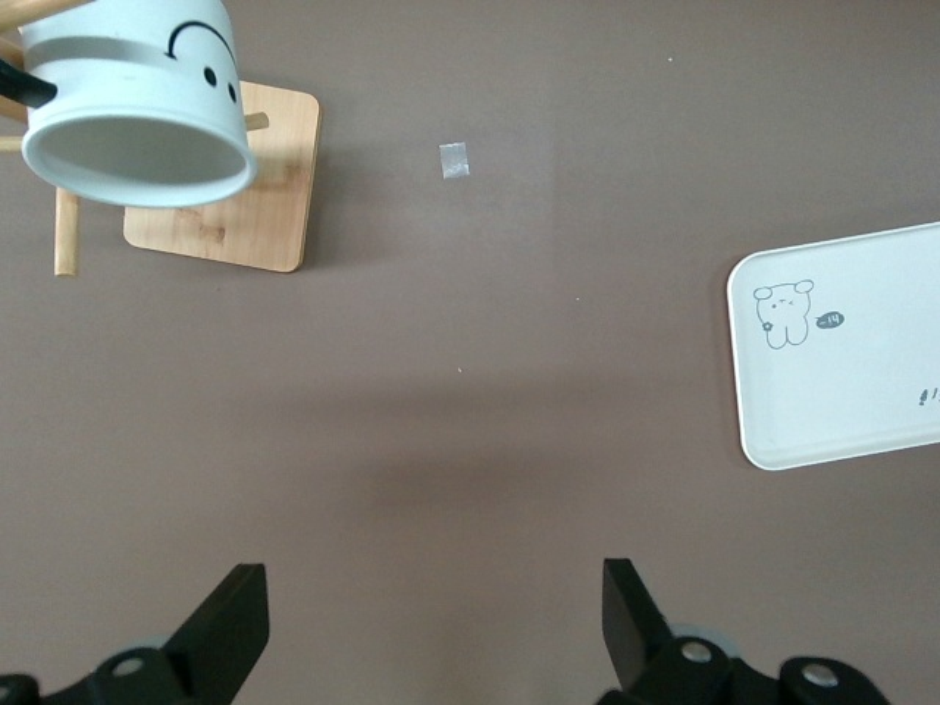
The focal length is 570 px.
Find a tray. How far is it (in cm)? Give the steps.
Position in the image: (837, 316)
Opposite edges: (831, 240), (851, 455)
Span in the image = √((851 - 831)² + (455 - 240)²) = 216 px
True span ≈ 21.7 cm
Distance from the camera = focal length × true span / span in the image = 570 × 21.7 / 216 = 57.3 cm
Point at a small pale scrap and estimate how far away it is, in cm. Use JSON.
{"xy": [456, 165], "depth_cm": 52.3}
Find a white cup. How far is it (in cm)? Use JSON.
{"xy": [132, 94], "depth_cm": 23.1}
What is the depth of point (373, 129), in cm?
51.6
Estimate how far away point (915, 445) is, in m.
0.573
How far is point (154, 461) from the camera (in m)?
0.555
